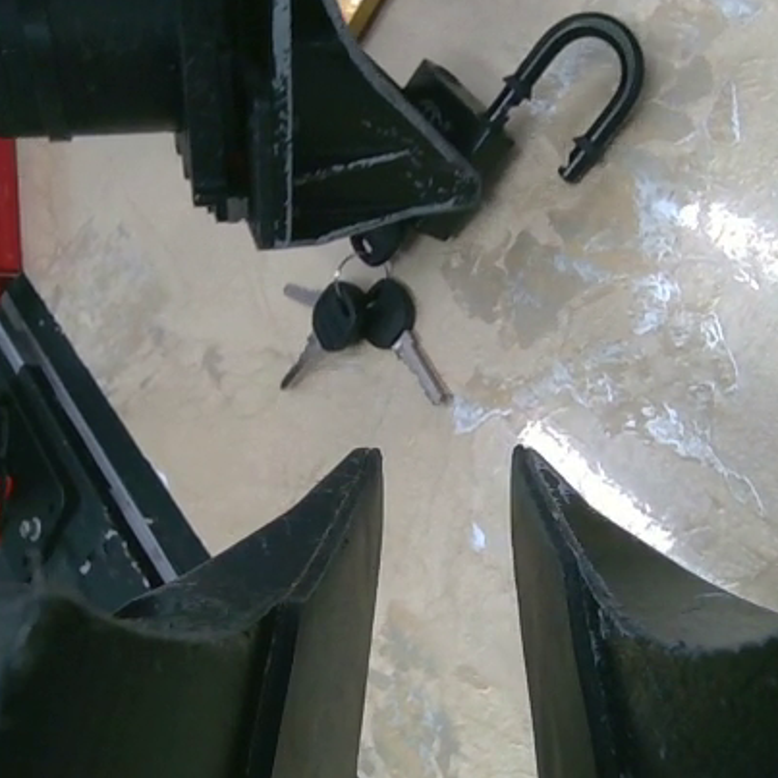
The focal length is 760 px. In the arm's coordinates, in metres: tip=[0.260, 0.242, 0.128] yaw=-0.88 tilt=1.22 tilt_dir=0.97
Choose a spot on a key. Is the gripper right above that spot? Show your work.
Key: pixel (389, 302)
Going straight down, the gripper lands at: (665, 503)
Error right in the image ≈ -0.108 m
Error up in the image ≈ 0.086 m
Image right, in the arm's axes = (cos(yaw), sin(yaw)) = (cos(-0.88), sin(-0.88)) = (0.637, -0.771)
Image up, in the arm's axes = (-sin(yaw), cos(yaw)) = (0.771, 0.637)
Move = error right * image right + error up * image up = -0.108 * (0.637, -0.771) + 0.086 * (0.771, 0.637) = (-0.002, 0.138) m
New position = tip + move = (0.260, 0.242) + (-0.002, 0.138) = (0.258, 0.380) m
Distance to move = sqrt((-0.002)^2 + 0.138^2) = 0.138 m
Lined up (within 0.02 m)? 0.138 >= 0.02, so no
